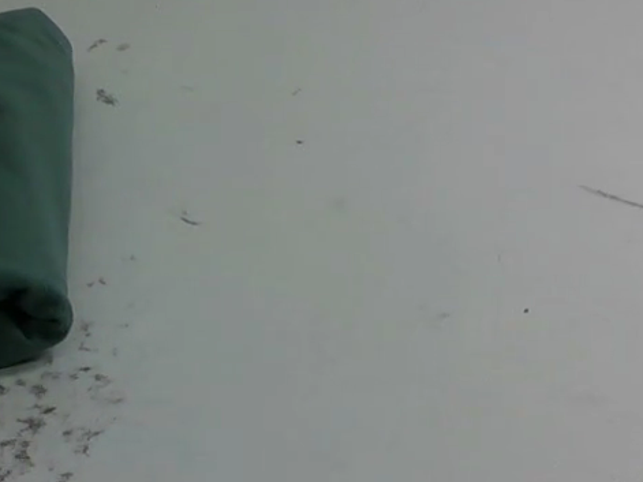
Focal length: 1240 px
What distance separates the point at 10,245 from the point at 356,88 (centimeters)? Digits only.

22.1

What's the camera's distance to the point at 356,88 (centimeters)? Digits only.

61.6

Is the point at 625,88 nearer the camera than the point at 225,400, or is it the reverse?

point at 225,400

i need the depth for the point at 10,245
Answer in centimeters. Digits only.

45.7

What's the range from the camera to the point at 198,408 (centimeters)? Digits only.

40.7

Report the depth value at the point at 194,249. Answer in centimeters. Digits only.

49.5

Estimate the camera's range to the point at 183,163. Answer in centimeters. Digits only.

56.1

